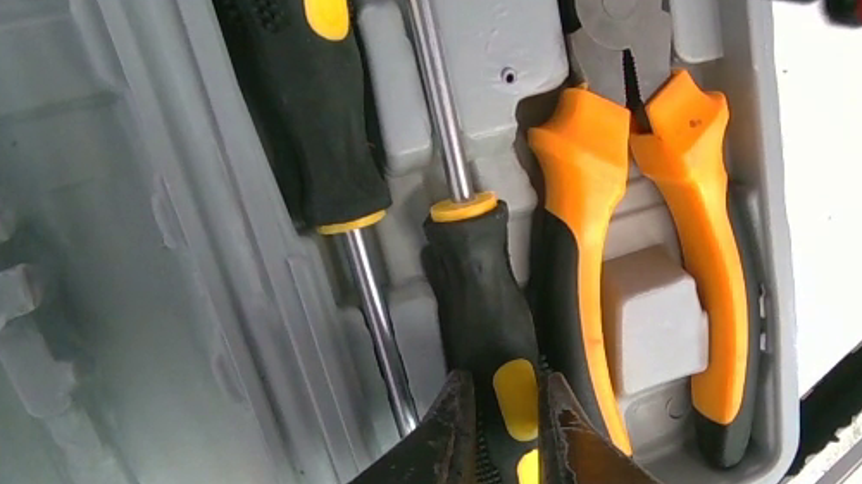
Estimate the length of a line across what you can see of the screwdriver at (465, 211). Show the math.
True span: about 1.6 cm
Endpoints: (426, 220), (502, 203)
Span in pixels = sqrt((502 - 426)^2 + (220 - 203)^2) = 78 px
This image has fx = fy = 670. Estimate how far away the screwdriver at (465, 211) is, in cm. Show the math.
Distance from the camera = focal length * true span / span in pixels = 670 * 1.6 / 78 = 13.7 cm
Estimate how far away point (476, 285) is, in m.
0.135
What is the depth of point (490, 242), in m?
0.134
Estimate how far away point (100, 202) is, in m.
0.124
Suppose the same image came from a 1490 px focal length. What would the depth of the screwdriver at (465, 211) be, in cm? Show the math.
Distance from the camera = focal length * true span / span in pixels = 1490 * 1.6 / 78 = 30.6 cm
